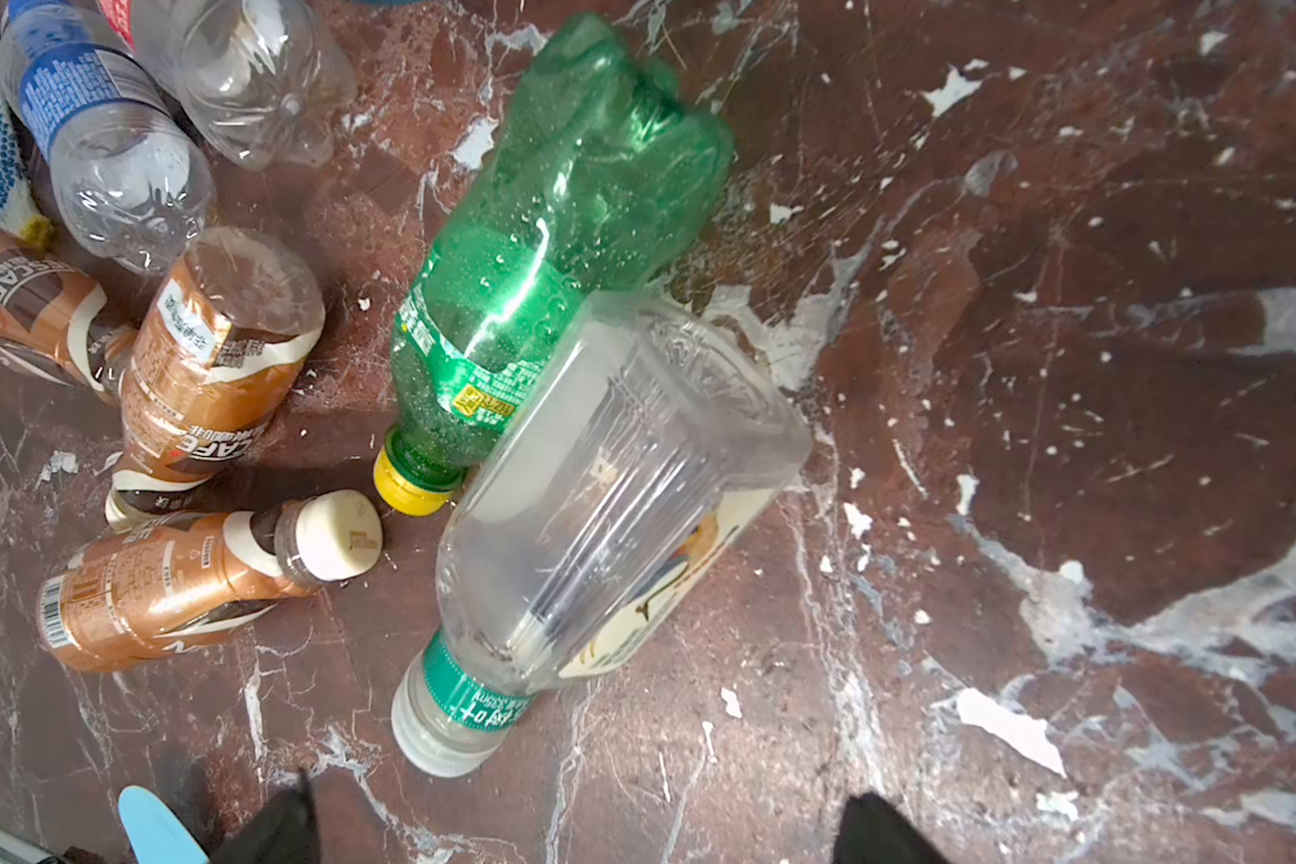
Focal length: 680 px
Can I get the width of the brown bottle @ (174,584)? Roughly is fine. Best guess: 2 inches.
Hey, which is nearer the camera, the brown bottle @ (174,584) or the green bottle @ (589,202)? The green bottle is closer to the camera.
